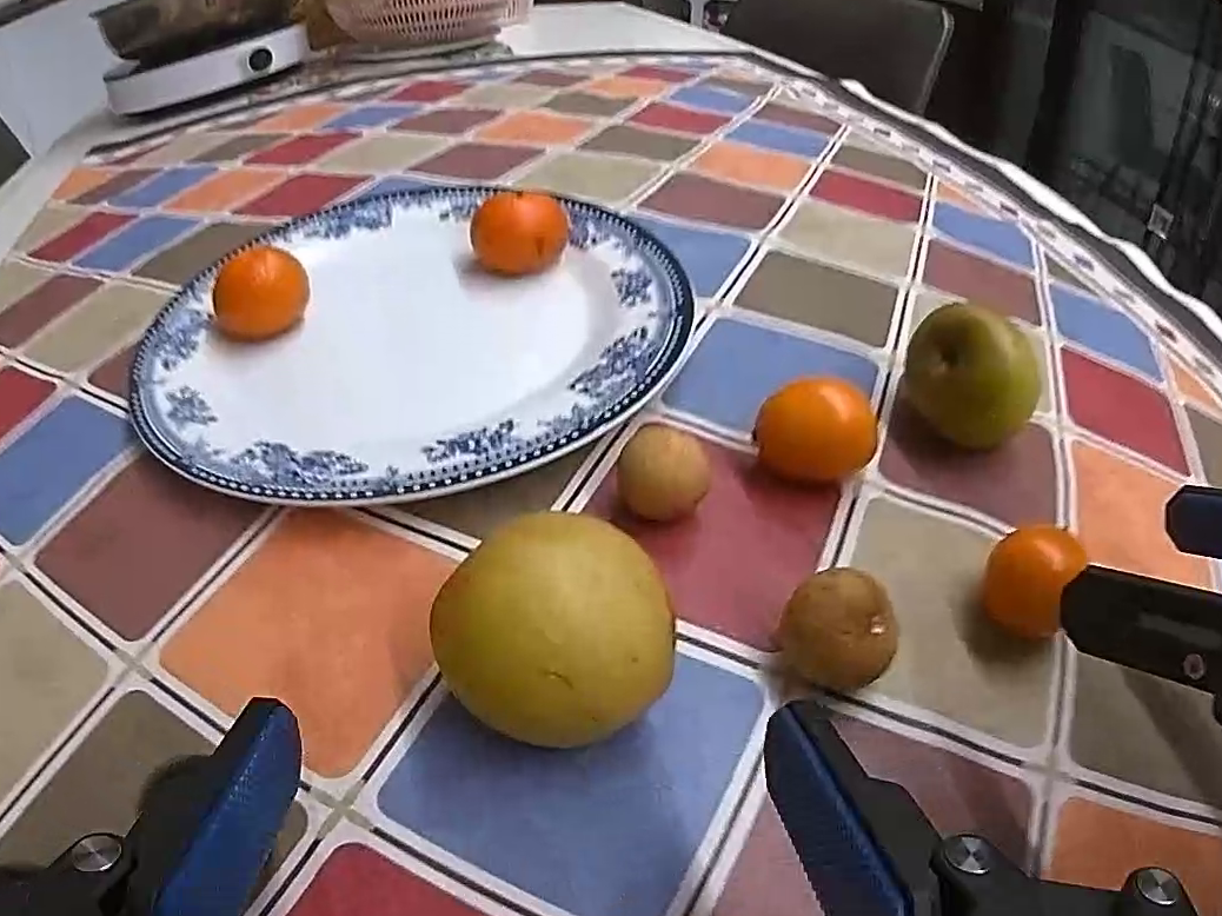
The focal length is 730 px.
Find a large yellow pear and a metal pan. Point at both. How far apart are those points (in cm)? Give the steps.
Large yellow pear: pixel (553, 626), depth ≈ 13.1 cm
Metal pan: pixel (198, 6), depth ≈ 54.8 cm
Gap in the image plane ≈ 64.8 cm
Depth gap = 54.8 - 13.1 = 41.7 cm
Total distance = √(gap in the image plane² + depth gap²) = √(64.8² + 41.7²) = 77.1 cm
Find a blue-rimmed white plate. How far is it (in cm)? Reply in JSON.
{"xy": [412, 377], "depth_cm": 24.9}
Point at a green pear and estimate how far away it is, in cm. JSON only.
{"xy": [971, 377], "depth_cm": 19.3}
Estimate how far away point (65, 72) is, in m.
1.326
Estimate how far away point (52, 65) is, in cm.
129.5
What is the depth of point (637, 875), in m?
0.136
